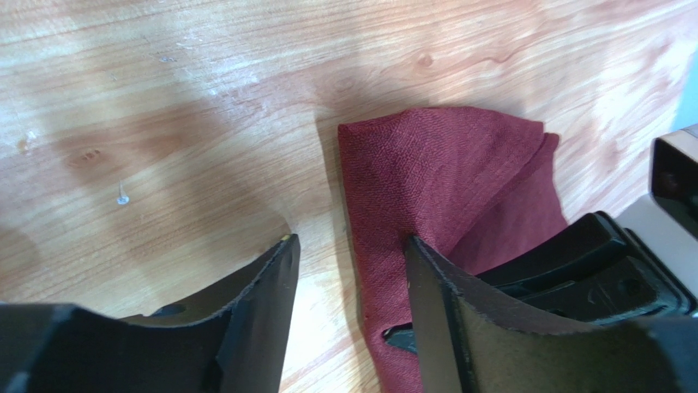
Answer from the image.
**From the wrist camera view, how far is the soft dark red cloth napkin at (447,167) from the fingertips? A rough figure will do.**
7 centimetres

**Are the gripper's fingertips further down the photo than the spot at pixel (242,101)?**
yes

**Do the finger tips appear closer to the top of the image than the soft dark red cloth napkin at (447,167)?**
no

